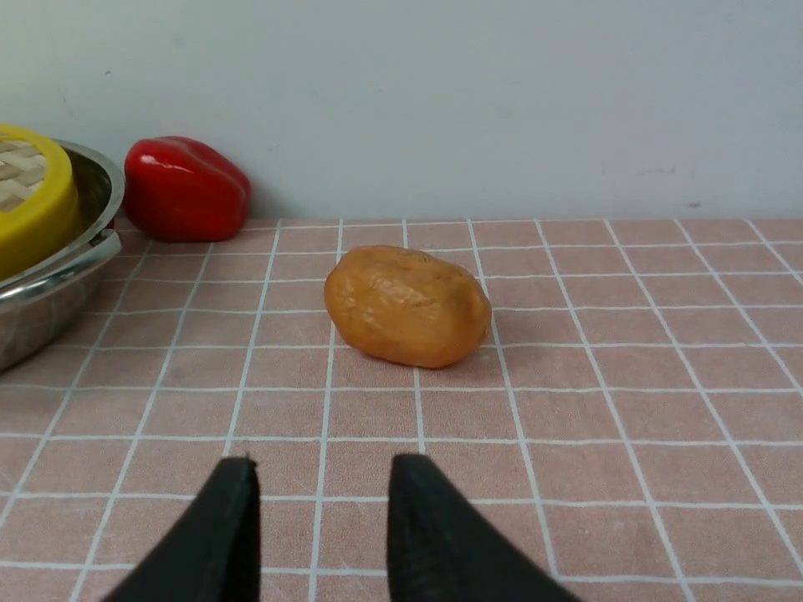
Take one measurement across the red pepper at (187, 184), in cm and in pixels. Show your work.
Actual size ≈ 7.0 cm
Edges: (187, 138), (187, 242)
Size in pixels = 242 − 138 = 104 px
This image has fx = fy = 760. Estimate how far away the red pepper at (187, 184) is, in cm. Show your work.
Depth = focal length × actual size ÷ size in pixels = 760 × 7.0 ÷ 104 = 51.2 cm
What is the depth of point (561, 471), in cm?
32.8
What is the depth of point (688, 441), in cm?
33.7
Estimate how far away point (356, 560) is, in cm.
29.3
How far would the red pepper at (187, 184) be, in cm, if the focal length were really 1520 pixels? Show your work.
Depth = focal length × actual size ÷ size in pixels = 1520 × 7.0 ÷ 104 = 102.3 cm
